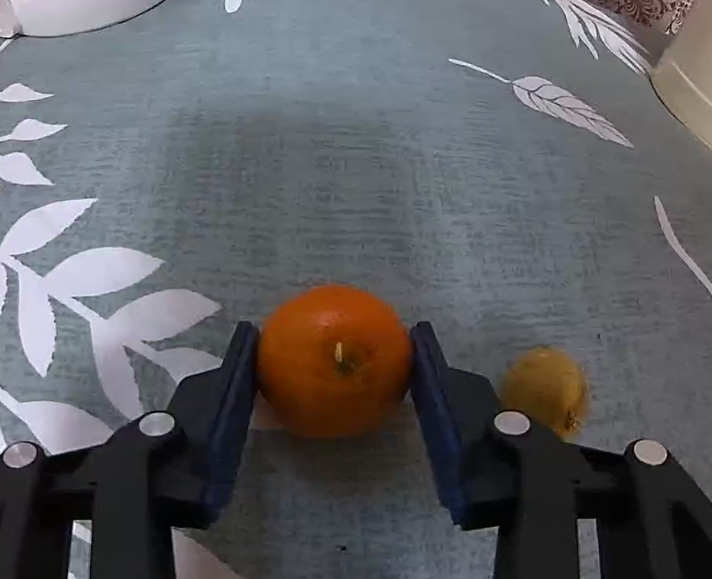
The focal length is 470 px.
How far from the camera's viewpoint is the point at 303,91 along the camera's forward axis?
0.640 ft

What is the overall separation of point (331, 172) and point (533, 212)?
0.274 feet

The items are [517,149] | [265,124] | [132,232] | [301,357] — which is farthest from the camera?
[517,149]

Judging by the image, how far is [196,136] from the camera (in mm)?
169

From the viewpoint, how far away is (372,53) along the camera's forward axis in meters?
0.222

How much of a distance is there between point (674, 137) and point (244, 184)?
281 millimetres

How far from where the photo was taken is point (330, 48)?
0.218 meters

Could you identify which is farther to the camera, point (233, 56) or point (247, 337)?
point (233, 56)

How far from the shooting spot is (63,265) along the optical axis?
0.129 meters

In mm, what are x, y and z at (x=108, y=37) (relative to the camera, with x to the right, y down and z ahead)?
(-135, -133, 201)

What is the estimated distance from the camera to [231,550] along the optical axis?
10.2 centimetres

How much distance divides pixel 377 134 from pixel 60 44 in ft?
0.598

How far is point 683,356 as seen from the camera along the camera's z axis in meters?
0.157

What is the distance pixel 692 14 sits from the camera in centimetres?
24.6

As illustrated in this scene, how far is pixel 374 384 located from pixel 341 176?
91mm

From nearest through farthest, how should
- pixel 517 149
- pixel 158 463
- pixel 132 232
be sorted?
pixel 158 463 < pixel 132 232 < pixel 517 149

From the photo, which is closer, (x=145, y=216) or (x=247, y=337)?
(x=247, y=337)

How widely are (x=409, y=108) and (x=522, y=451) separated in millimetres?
167

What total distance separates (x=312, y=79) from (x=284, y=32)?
0.047m

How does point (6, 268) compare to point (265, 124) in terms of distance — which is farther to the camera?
point (265, 124)

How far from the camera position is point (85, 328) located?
0.399ft

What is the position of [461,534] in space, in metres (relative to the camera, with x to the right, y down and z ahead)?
(0.029, 0.068, 0.115)

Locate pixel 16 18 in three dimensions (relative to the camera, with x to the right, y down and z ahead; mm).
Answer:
(-197, -148, 184)
